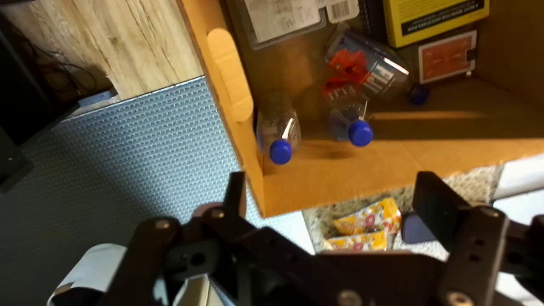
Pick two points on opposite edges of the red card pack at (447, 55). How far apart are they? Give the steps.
True span: about 6.7 cm
Edge pixels: (443, 38), (453, 75)
Span in pixels = sqrt((453 - 443)^2 + (75 - 38)^2) = 38 px
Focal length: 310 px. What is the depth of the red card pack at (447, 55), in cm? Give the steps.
Depth = focal length * true span / span in pixels = 310 * 6.7 / 38 = 54.7 cm
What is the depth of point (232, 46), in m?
0.333
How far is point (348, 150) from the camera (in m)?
0.447
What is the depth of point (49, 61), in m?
1.339
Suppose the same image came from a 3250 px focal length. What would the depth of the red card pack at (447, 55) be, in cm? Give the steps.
Depth = focal length * true span / span in pixels = 3250 * 6.7 / 38 = 573.0 cm
